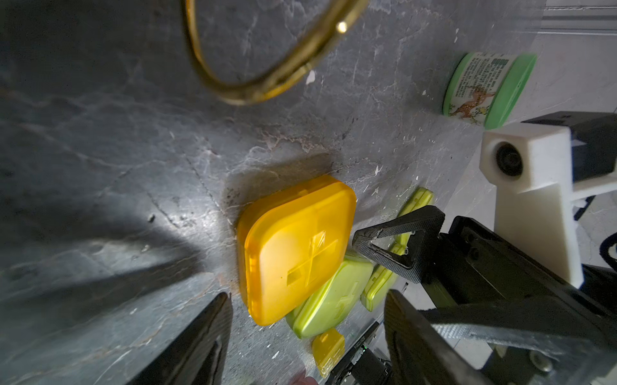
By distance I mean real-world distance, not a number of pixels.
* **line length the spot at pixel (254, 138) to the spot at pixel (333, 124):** 48 millimetres
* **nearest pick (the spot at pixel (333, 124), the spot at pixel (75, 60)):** The spot at pixel (75, 60)
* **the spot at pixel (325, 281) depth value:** 143 millimetres
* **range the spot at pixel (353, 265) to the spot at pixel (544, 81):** 657 millimetres
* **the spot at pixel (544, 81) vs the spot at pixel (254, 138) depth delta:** 403 millimetres
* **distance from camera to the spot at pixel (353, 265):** 178 millimetres
